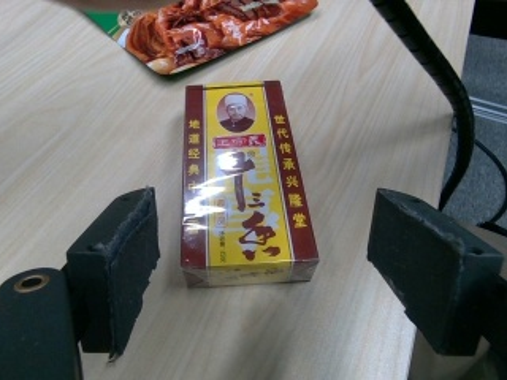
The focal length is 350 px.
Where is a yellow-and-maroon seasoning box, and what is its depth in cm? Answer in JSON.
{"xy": [247, 233], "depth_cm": 15.2}
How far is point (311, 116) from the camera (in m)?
0.227
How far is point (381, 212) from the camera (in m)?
0.095
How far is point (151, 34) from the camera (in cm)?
27.0
